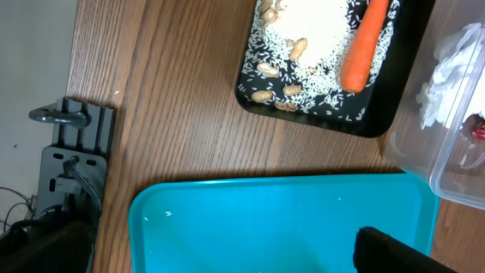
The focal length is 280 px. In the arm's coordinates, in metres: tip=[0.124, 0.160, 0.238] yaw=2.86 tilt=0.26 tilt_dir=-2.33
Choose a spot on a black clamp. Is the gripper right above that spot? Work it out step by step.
Black clamp: at (77, 147)
Spot straight below the gripper: (198, 120)
Gap right in the image ≈ -0.135 m
Gap up in the image ≈ -0.024 m
Image right, in the arm's axes = (cos(yaw), sin(yaw)) = (cos(2.86), sin(2.86)) = (-0.961, 0.278)
Image up, in the arm's axes = (-sin(yaw), cos(yaw)) = (-0.278, -0.961)
Move = gap right * image right + gap up * image up = -0.135 * (-0.961, 0.278) + (-0.024) * (-0.278, -0.961) = (0.136, -0.014) m
Goal = tip + move = (0.124, 0.160) + (0.136, -0.014) = (0.260, 0.146) m
Distance to move = sqrt(0.136^2 + (-0.014)^2) = 0.137 m
Lined up (within 0.02 m)? 0.137 >= 0.02, so no
